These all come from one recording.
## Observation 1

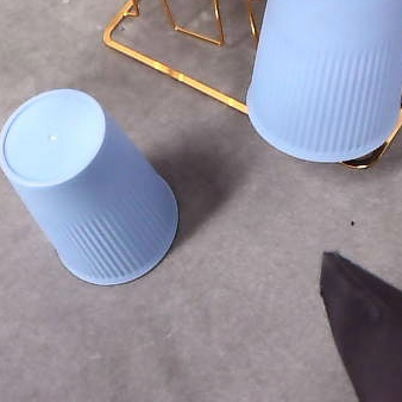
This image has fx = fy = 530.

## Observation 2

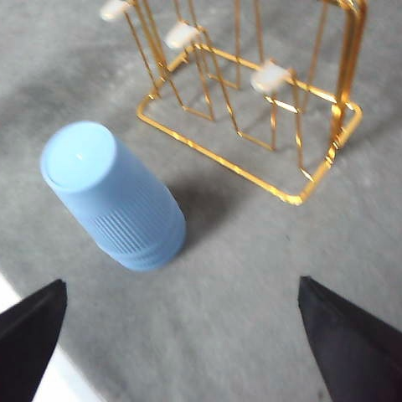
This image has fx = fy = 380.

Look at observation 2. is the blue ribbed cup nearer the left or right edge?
left
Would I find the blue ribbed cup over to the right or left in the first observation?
left
